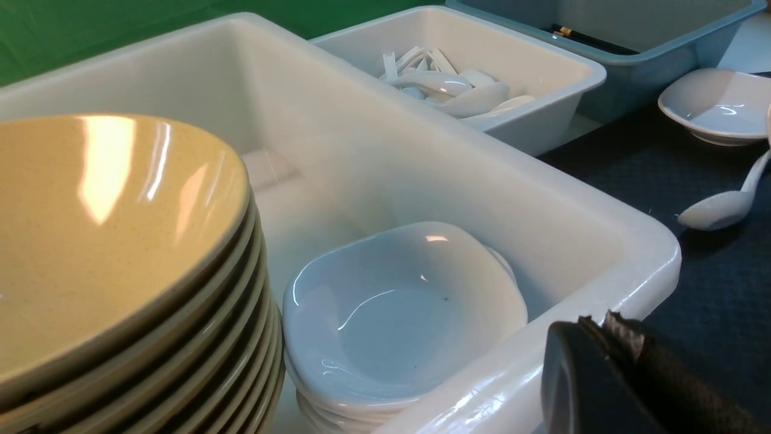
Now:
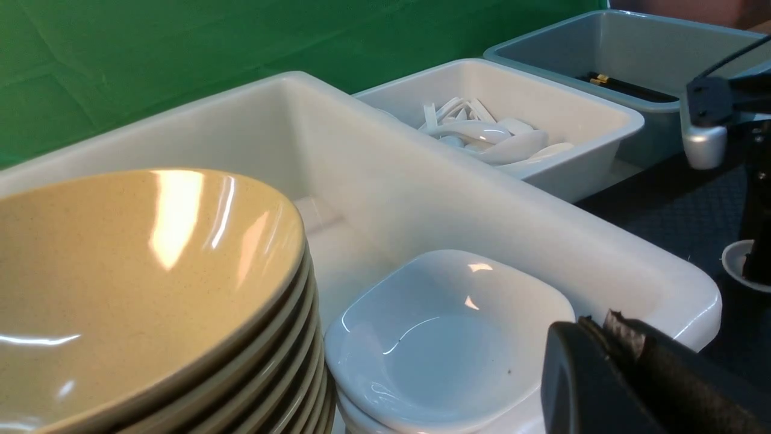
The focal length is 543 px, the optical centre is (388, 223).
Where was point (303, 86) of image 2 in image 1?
[254, 29]
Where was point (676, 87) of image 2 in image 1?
[637, 41]
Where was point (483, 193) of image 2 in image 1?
[442, 145]
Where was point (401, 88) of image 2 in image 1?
[359, 36]
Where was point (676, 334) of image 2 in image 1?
[634, 289]
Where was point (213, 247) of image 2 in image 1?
[149, 200]
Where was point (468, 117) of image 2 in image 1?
[429, 68]
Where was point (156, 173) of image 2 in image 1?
[83, 119]
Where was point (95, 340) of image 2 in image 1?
[22, 300]
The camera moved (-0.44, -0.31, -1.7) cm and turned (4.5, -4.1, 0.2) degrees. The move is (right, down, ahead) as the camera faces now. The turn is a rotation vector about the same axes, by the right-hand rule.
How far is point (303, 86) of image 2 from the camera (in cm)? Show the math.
Same point in image 1: (254, 29)
Lens distortion: small
With the camera's turn undone = (254, 29) rotated by (-4.5, 4.1, -0.2) degrees = (297, 79)
Disparity in y = 79 - 86 = -7 px, too small to triangulate
Depth: about 57.3 cm
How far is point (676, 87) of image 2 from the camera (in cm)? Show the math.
Same point in image 1: (637, 41)
Lens distortion: small
With the camera's turn undone = (637, 41) rotated by (-4.5, 4.1, -0.2) degrees = (679, 81)
Disparity in y = 81 - 87 = -6 px, too small to triangulate
Depth: about 71.7 cm
